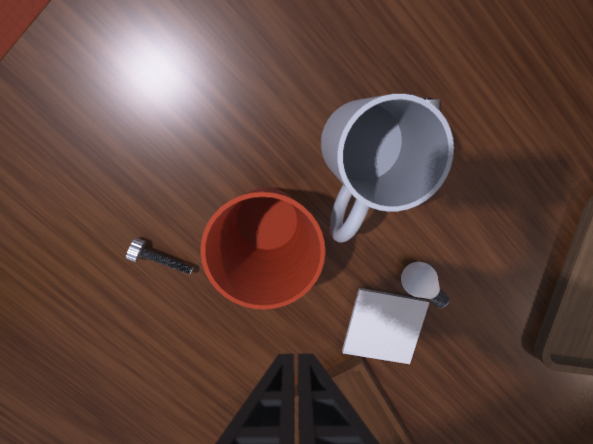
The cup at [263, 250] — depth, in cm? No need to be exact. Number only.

34

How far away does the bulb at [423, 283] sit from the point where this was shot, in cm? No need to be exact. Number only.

33

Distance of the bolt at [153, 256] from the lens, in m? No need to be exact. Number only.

0.33

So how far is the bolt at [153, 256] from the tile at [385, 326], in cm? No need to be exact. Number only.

21

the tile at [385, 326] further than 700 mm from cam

no

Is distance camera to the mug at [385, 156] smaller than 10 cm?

no

